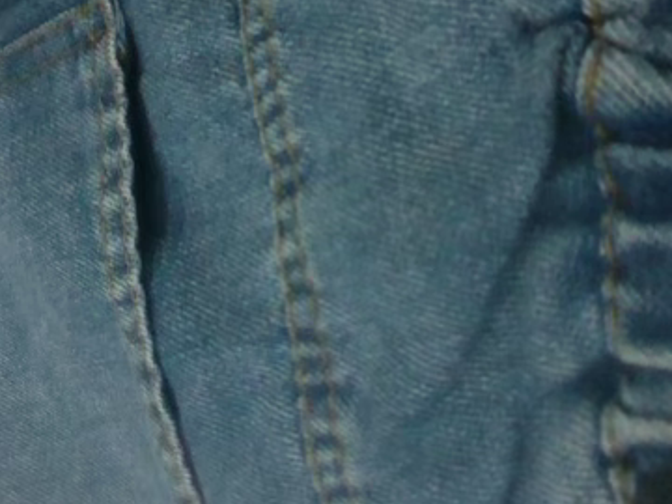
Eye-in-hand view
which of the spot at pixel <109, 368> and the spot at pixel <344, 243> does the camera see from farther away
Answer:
The spot at pixel <109, 368>
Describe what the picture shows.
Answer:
It is a close-up of faded blue denim with stitched seams, an edge that looks like a pocket opening on the left, and gathered fabric along the right side.
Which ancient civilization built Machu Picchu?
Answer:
The Inca
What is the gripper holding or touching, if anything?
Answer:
No gripper is visible, so it can't be told
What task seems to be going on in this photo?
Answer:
Possibly handling or inspecting clothing
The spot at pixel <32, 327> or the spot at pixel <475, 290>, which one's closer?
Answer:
The spot at pixel <475, 290>
